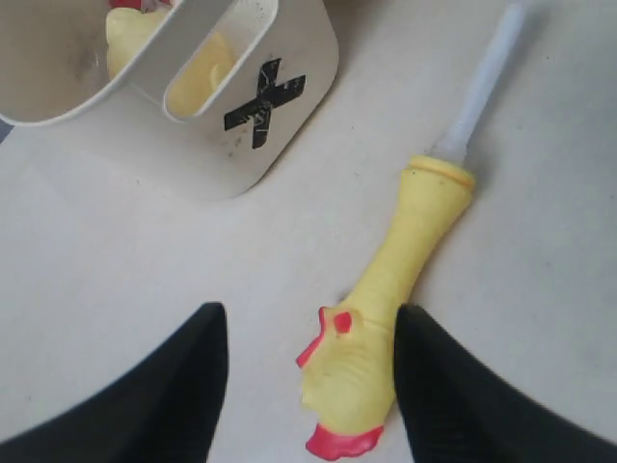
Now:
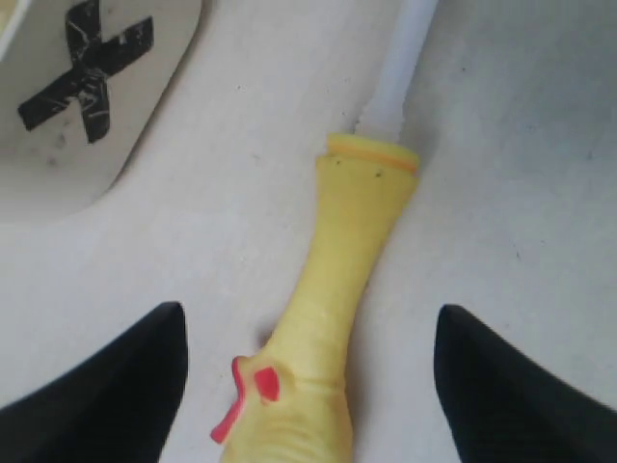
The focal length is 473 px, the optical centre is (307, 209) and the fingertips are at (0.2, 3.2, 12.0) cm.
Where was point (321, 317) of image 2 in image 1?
[388, 277]
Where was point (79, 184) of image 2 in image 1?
[239, 176]
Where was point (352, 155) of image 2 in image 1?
[424, 169]
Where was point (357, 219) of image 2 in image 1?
[422, 213]
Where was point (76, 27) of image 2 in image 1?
[264, 74]
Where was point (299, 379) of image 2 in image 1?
[366, 320]
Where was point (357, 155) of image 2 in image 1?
[428, 170]
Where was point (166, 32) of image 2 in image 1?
[311, 86]
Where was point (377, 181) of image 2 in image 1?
[440, 187]
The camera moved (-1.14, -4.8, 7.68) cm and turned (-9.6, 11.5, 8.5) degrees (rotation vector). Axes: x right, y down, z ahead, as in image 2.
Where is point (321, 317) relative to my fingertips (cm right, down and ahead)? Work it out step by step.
In image 1: (388, 277)
Lens distortion: small
Corrected for the turn = (388, 277) rotated by (9.6, -11.5, -8.5) degrees = (295, 191)
Parallax in y = 191 - 317 = -126 px
Pixels from centre = 191 - 209 = -18 px
Depth = (focal length * move down - pixels from centre * move ahead) / parallax = (473 * (-4.8) - (-18) * 7.68) / (-126) = (-2270.4 - (-138.24)) / (-126) = -2132.16 / (-126) = 16.9 cm
Right of the camera = (x - centre x) * depth / focal length = (321 - 307) * 16.9 / 473 = 0.5 cm
Down from the camera = (y - centre y) * depth / focal length = (317 - 209) * 16.9 / 473 = 3.9 cm
Offset = (right, down, depth) - fingertips = (0.5, 3.9, 16.9) - (0.2, 3.2, 12.0) = (0.3, 0.7, 4.9) cm
If I closed now, would that point be between the fingertips? no
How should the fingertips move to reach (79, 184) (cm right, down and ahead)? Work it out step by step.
In image 1: (239, 176)
Lens distortion: small
Corrected for the turn = (239, 176) rotated by (9.6, -11.5, -8.5) degrees = (124, 110)
Parallax in y = 110 - 184 = -74 px
Pixels from centre = 110 - 209 = -99 px
Depth = (focal length * move down - pixels from centre * move ahead) / parallax = (473 * (-4.8) - (-99) * 7.68) / (-74) = (-2270.4 - (-760.32)) / (-74) = -1510.08 / (-74) = 20.4 cm
Right of the camera = (x - centre x) * depth / focal length = (79 - 307) * 20.4 / 473 = -9.8 cm
Down from the camera = (y - centre y) * depth / focal length = (184 - 209) * 20.4 / 473 = -1.1 cm
Offset = (right, down, depth) - fingertips = (-9.8, -1.1, 20.4) - (0.2, 3.2, 12.0) = (-10.0, -4.3, 8.4) cm
If I closed now, would that point be between the fingertips? no
